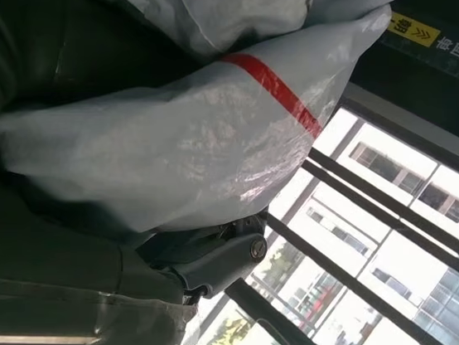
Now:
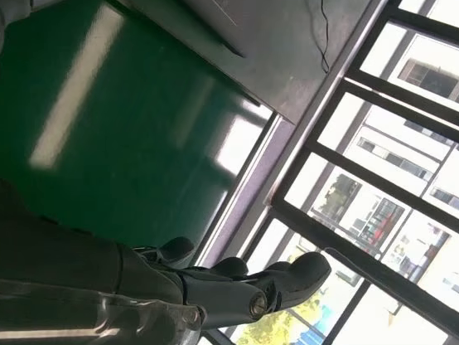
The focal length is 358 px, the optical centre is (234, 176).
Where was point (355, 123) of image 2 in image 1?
[304, 196]
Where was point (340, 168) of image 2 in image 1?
[284, 239]
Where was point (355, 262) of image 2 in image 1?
[286, 338]
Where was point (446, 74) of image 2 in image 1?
[391, 161]
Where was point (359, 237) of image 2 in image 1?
[297, 308]
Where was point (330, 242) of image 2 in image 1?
[264, 313]
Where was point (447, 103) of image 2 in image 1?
[389, 188]
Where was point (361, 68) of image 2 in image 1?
[314, 146]
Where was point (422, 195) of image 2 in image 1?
[358, 274]
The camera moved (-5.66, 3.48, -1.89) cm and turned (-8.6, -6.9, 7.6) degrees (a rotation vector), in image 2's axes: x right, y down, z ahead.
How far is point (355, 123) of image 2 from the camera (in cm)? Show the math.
Same point in image 1: (304, 196)
Lens distortion: small
With the camera's turn undone = (304, 196) rotated by (8.6, 6.9, -7.6) degrees = (349, 129)
Disparity in x = 349 - 355 = -6 px, too small to triangulate
Estimated depth ≈ 235.2 cm
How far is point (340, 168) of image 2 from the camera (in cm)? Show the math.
Same point in image 1: (284, 239)
Lens distortion: small
With the camera's turn undone = (284, 239) rotated by (8.6, 6.9, -7.6) degrees = (332, 176)
Disparity in x = 332 - 340 = -8 px, too small to triangulate
Estimated depth ≈ 234.6 cm
